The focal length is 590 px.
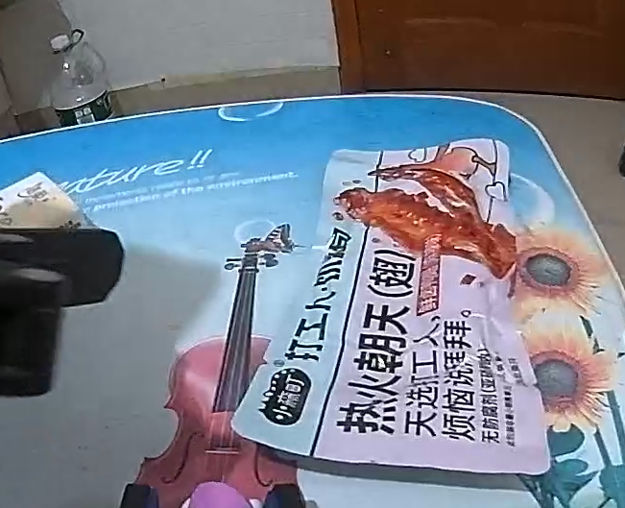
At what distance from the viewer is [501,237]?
0.187 m

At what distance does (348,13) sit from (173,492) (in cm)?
148.0

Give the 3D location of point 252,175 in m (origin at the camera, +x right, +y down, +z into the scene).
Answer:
(-0.024, -0.033, 0.246)

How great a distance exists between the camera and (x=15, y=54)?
151.5cm

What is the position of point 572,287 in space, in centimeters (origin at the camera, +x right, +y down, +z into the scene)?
(8.5, 0.8, 17.8)

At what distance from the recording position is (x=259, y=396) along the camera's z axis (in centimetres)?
13.8

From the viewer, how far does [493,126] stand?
10.51 inches

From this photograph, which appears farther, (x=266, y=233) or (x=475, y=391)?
(x=266, y=233)

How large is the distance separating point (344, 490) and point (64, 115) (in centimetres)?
155.3

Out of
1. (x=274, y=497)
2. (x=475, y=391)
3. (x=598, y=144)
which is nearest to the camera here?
(x=274, y=497)

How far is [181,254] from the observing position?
0.206 metres

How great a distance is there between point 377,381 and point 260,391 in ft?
0.098

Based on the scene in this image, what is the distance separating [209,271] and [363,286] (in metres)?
0.055

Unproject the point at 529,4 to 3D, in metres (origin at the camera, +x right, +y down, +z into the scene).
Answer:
(0.581, -0.658, 1.366)

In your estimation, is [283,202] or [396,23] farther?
[396,23]

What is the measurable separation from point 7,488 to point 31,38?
1682 millimetres

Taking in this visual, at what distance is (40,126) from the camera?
163.5cm

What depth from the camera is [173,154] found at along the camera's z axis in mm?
271

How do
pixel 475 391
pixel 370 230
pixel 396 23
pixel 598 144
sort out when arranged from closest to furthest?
1. pixel 475 391
2. pixel 370 230
3. pixel 598 144
4. pixel 396 23

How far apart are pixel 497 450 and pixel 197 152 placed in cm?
19.9

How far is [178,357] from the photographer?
0.166m

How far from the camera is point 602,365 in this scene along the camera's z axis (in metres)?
0.152
